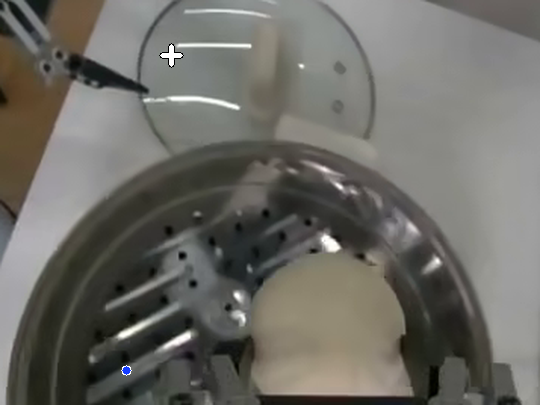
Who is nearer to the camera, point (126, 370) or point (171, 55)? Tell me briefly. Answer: Between point (126, 370) and point (171, 55), the lens is nearest to point (126, 370).
